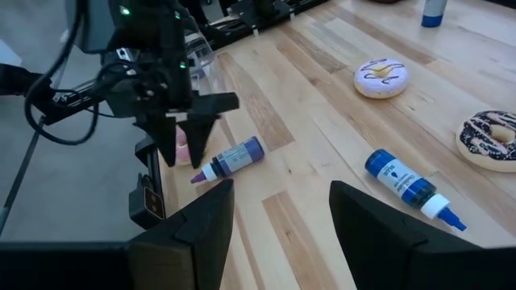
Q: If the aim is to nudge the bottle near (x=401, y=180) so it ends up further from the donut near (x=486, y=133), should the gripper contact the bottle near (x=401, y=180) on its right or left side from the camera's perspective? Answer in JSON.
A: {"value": "right"}
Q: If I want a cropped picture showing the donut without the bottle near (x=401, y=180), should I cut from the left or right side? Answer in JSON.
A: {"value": "left"}
